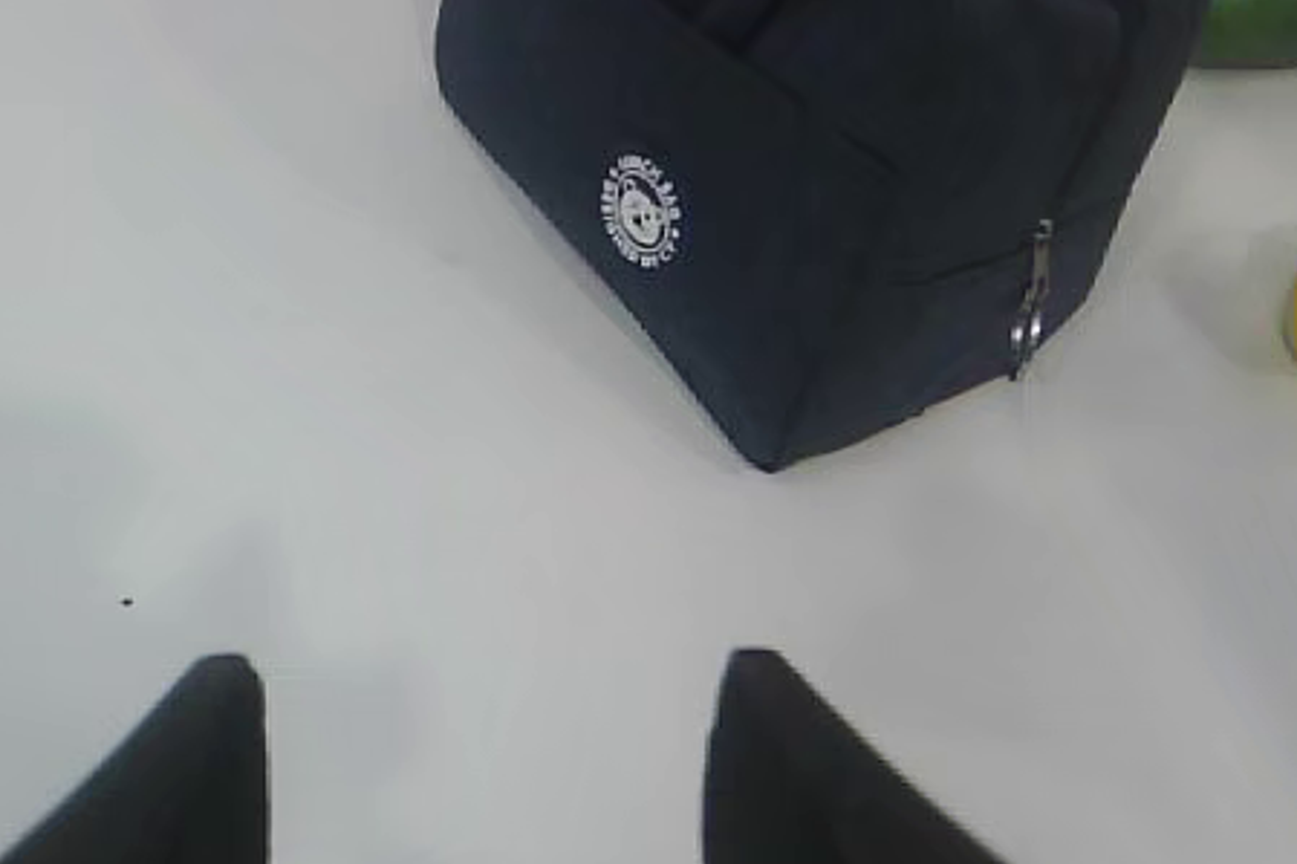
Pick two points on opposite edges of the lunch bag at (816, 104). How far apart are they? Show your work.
True span ≈ 23.9 cm
Endpoints: (449, 104), (1171, 104)
Apparent span = 1171 - 449 = 722 px
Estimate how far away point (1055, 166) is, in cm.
37.1
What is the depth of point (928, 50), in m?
0.34
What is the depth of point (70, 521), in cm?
41.3
